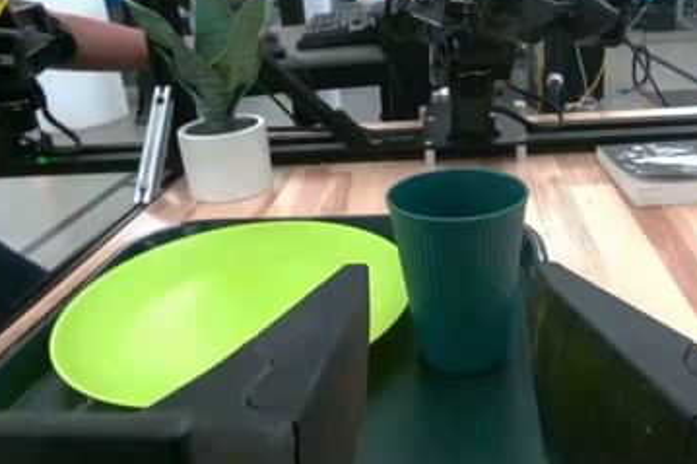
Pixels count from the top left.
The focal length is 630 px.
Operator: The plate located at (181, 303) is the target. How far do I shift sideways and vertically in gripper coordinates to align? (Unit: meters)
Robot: Left 0.169 m, down 0.194 m
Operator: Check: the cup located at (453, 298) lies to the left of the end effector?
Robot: No
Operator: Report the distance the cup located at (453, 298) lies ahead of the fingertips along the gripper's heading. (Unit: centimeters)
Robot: 20.9 cm
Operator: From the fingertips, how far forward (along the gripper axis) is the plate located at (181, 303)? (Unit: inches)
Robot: 12.4 in
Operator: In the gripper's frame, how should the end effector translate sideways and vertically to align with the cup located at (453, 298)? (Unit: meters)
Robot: Right 0.024 m, down 0.125 m
